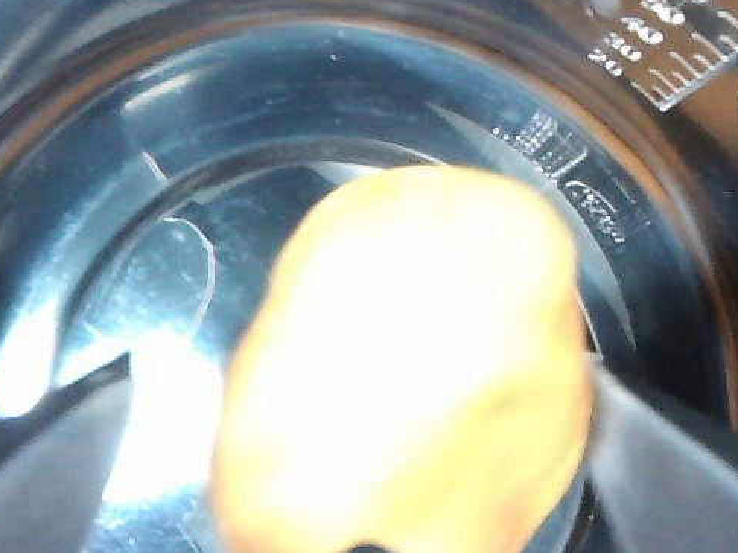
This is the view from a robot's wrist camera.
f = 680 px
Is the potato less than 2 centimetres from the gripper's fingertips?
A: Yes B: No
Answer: B
